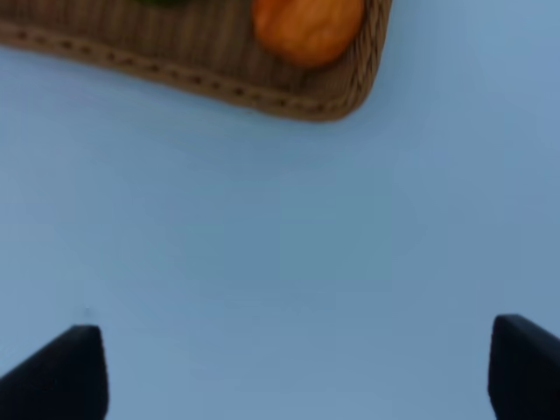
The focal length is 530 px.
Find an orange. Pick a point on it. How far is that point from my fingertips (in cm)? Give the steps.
Where the fingertips would meet: at (292, 344), depth ≈ 12.0 cm
Orange: at (310, 32), depth ≈ 33.0 cm
Ahead = object depth - fingertip depth = 33.0 - 12.0 = 21.0 cm
Right of the fingertips ≈ 1.5 cm
Down from the fingertips ≈ -14.0 cm
Distance = √(ahead² + right² + down²) = √(21.0² + 1.5² + (-14.0)²) = 25.3 cm
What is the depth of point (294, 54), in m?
0.34
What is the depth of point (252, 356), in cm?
37.1
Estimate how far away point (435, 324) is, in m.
0.40
